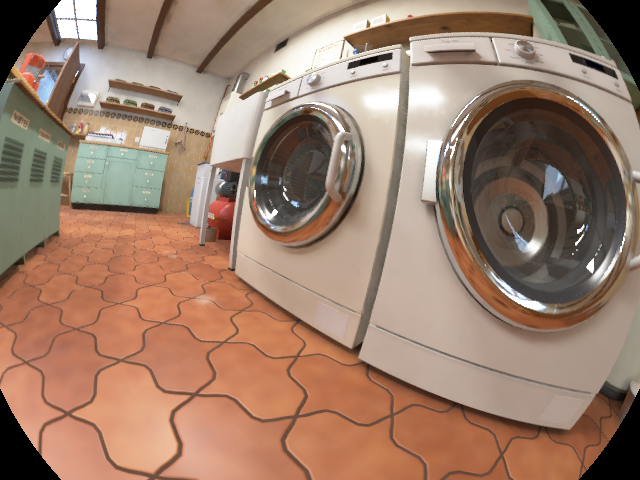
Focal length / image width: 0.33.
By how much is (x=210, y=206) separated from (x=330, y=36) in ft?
6.33

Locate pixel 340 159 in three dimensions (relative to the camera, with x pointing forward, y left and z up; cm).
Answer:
(45.5, -4.6, 18.1)

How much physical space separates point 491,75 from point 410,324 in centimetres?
54.9

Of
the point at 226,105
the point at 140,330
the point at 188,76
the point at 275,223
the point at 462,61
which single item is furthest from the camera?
the point at 188,76

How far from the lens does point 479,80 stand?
259mm

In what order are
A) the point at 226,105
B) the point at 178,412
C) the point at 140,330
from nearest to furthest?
the point at 178,412 < the point at 140,330 < the point at 226,105

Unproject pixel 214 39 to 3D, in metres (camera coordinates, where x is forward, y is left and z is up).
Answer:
(1.682, 1.415, 2.690)

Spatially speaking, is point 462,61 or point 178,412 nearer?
point 178,412

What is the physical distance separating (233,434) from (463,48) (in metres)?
0.81

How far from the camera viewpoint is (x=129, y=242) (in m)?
0.91

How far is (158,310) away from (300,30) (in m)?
2.88

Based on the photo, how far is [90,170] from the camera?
1356 millimetres

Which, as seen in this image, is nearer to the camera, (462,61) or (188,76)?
(462,61)

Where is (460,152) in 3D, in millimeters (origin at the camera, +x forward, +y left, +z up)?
(276, -231, 144)

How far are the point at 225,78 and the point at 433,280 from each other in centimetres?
424.0

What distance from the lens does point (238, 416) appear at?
0.24 m

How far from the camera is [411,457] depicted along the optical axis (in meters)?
0.18

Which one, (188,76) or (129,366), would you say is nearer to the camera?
(129,366)

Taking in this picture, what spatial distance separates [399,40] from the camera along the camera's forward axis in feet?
2.92

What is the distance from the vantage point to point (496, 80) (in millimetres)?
233

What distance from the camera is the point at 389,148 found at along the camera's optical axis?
1.398 ft

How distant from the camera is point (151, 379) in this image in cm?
23.6

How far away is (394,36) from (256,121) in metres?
1.10
